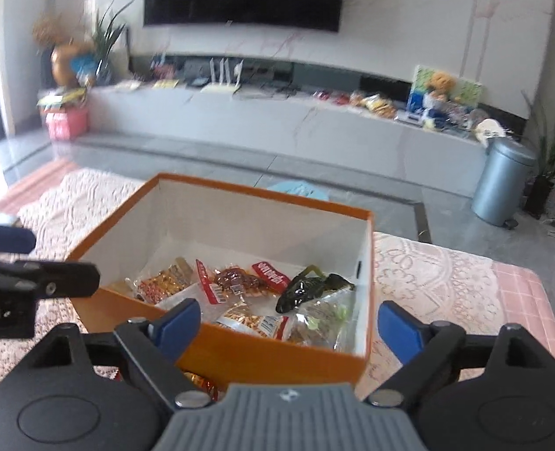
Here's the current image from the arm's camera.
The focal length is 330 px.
<question>Report the depth value at the dark green packet at (304, 289). A rough figure will do.</question>
<answer>About 0.4m</answer>
<question>depth of the surface at (278, 23)
A rough figure will do.</question>
<answer>About 1.5m</answer>
<question>Could you estimate how far the surface at (247, 176) is from the camera? A rough figure will do.</question>
<answer>About 1.5m</answer>
<question>Measure the dark green packet at (304, 289) to the surface at (59, 99), straight line. A rough figure will do.</question>
<answer>About 2.1m</answer>
